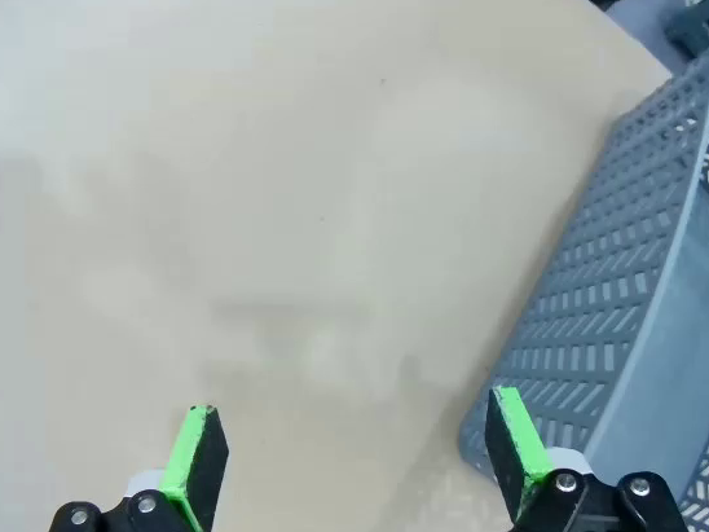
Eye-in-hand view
From this vantage point, how far off is pixel (346, 382)? Give it in cm. Leave out the unit.
Answer: 24.7
Depth reading at pixel (525, 166)? Give it in cm. Leave out the unit.
Answer: 28.6
Quick one: depth of pixel (126, 425)? Give it in cm. Leave out the unit.
Answer: 22.6
checking depth order, pixel (29, 443) or pixel (698, 42) nearer the camera?
Answer: pixel (29, 443)
Find the distance between pixel (505, 520) and the camera. Give it in cm. Leave out the unit.
Answer: 24.8
distance from camera to pixel (78, 329)? Give it in cm. Leave out the unit.
Answer: 23.0
